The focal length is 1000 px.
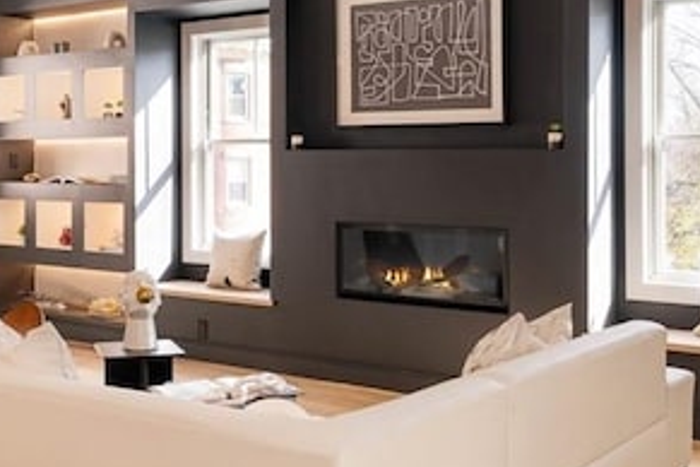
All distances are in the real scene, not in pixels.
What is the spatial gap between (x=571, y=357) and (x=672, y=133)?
2882 millimetres

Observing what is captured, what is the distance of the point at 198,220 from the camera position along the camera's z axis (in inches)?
287

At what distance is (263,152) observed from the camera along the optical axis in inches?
277

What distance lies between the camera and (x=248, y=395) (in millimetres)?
4074

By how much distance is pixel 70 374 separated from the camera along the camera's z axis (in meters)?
2.98

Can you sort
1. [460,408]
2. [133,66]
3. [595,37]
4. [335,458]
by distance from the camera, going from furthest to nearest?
[133,66]
[595,37]
[460,408]
[335,458]

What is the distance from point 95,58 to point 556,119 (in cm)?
349

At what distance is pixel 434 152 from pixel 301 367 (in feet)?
5.32

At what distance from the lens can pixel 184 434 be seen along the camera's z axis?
7.41ft

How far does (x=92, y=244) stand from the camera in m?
7.52

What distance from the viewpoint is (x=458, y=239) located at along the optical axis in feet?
19.2

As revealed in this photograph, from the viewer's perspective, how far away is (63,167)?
7.87 meters

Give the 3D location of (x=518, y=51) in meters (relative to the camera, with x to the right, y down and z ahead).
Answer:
(0.95, -1.03, 5.68)

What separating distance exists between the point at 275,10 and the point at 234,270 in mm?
1762

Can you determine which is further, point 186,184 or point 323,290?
point 186,184

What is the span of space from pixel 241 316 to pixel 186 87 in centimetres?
184

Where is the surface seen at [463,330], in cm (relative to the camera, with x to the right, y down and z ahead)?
(63, 54, 572)

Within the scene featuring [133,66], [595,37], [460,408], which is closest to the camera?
[460,408]

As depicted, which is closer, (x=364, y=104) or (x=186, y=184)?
(x=364, y=104)

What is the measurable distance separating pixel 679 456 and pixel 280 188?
3164mm

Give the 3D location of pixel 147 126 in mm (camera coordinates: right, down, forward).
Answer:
(-1449, -767, 7056)

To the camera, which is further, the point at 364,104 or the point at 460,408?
the point at 364,104

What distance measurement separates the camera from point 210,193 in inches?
286
